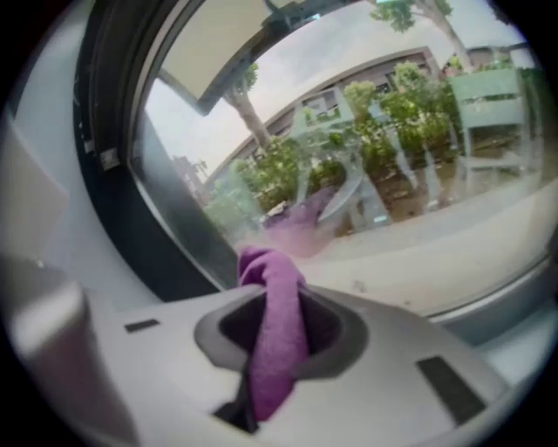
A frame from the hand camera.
Of the purple cloth at [270, 280] and the spot at [280, 320], the more distant from the viewpoint is the purple cloth at [270, 280].
The camera sees the spot at [297, 318] at a depth of 82 mm.
The spot at [180, 295] is farther from the camera than the spot at [252, 307] by 185 mm.
The depth at the spot at [185, 273] is 279 mm.
The Euclidean distance from the spot at [171, 235] to the purple cloth at [270, 280] measures 313 mm.
In the real scene, the spot at [252, 307] and the spot at [193, 259] are separated by 309 mm, point to point.
